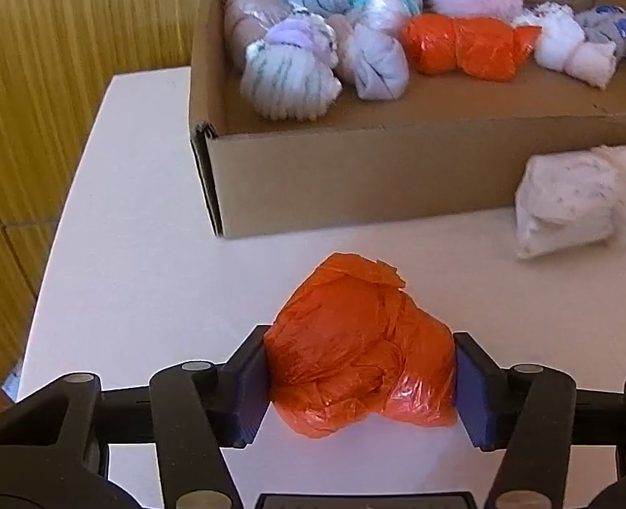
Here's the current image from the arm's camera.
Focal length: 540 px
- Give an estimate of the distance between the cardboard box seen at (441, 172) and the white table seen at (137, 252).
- 12.9cm
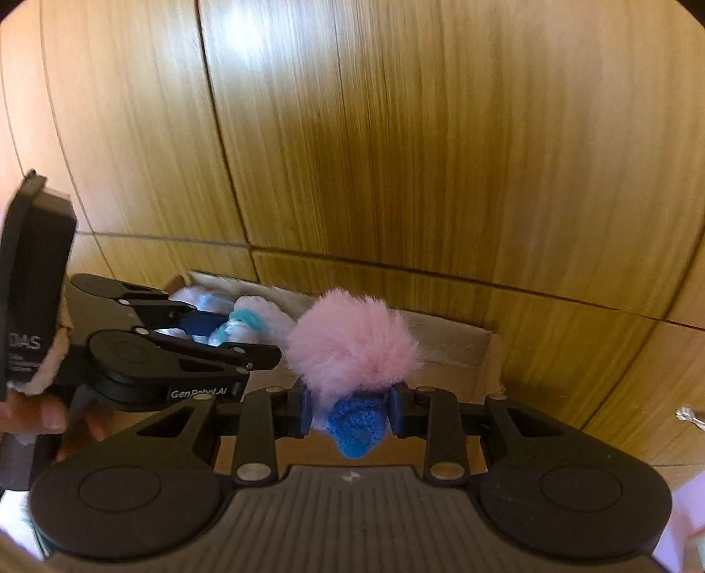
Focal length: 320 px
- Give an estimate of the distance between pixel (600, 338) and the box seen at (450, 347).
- 10.6cm
